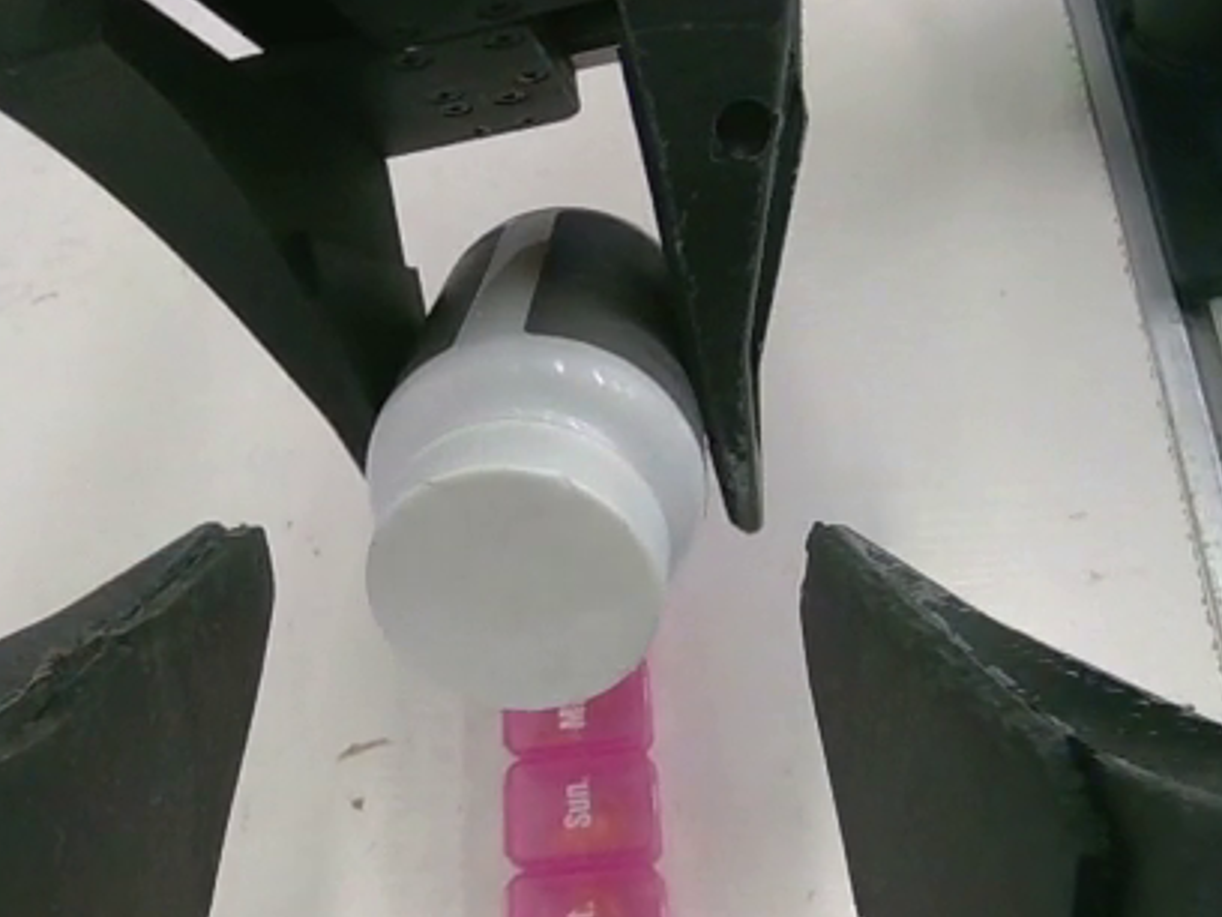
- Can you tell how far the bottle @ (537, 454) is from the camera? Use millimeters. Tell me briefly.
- The bottle @ (537, 454) lies at roughly 147 millimeters from the camera.
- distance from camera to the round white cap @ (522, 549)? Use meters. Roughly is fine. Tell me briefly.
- From where the picture was taken, the round white cap @ (522, 549) is about 0.15 meters away.
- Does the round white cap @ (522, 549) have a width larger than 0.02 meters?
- yes
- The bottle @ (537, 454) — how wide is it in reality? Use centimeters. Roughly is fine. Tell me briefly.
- To grasp the bottle @ (537, 454), the gripper must open about 5 centimeters.
